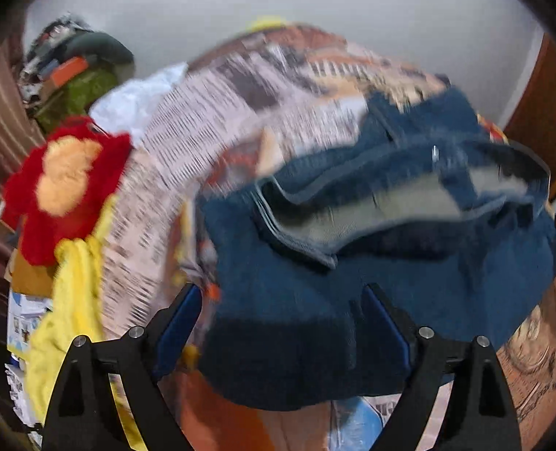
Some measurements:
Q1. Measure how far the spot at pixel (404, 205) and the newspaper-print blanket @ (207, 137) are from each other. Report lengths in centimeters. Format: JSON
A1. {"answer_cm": 26.7}

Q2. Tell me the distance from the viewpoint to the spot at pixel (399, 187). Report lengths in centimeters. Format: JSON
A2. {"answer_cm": 18.1}

